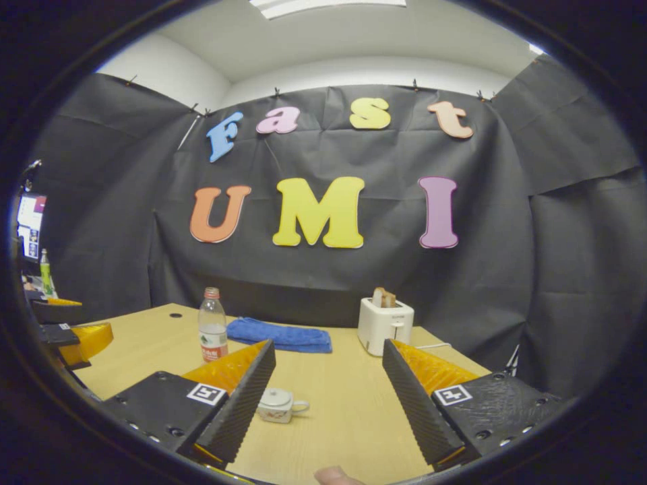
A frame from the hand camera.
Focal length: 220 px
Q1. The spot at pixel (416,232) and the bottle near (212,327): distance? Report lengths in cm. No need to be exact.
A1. about 71 centimetres

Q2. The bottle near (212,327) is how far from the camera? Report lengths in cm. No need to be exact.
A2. about 35 centimetres

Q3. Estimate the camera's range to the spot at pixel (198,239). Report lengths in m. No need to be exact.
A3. about 0.88 metres

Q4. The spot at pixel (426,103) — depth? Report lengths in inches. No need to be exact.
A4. about 32 inches

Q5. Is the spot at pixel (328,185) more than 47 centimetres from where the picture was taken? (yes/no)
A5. yes

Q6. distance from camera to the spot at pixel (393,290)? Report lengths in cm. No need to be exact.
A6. about 74 centimetres

